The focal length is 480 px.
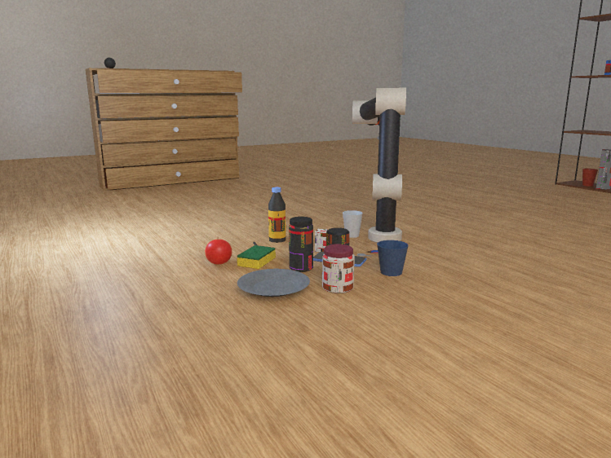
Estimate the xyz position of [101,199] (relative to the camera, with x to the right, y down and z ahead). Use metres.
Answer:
(-1.009, -0.147, 2.396)

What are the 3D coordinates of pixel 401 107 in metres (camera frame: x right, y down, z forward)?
(0.314, -0.398, 1.586)

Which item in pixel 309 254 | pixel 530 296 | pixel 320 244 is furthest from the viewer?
pixel 320 244

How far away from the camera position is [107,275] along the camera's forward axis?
1375 mm

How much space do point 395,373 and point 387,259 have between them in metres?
0.498

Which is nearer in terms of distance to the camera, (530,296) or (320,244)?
(530,296)

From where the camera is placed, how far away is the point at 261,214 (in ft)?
6.802

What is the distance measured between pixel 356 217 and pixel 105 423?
1.128m

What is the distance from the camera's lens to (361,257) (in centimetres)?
149.4

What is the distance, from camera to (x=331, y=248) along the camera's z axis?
125.1cm

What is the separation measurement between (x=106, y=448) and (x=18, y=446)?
0.131 m

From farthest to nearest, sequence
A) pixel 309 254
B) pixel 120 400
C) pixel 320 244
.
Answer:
pixel 320 244 → pixel 309 254 → pixel 120 400

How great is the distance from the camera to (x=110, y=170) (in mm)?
2555

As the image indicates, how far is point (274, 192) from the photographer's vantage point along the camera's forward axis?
165.1cm

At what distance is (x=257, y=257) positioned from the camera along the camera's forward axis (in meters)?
1.425

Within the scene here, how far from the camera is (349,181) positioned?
9.400ft

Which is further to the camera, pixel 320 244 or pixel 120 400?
pixel 320 244

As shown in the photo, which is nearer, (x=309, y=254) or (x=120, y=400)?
(x=120, y=400)

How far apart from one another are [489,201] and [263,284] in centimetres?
143.9

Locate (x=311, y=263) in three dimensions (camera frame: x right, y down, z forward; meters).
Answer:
(0.017, 0.100, 1.400)

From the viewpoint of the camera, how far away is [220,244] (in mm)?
1435

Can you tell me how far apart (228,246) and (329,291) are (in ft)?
1.222

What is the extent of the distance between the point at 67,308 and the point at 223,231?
2.414 feet
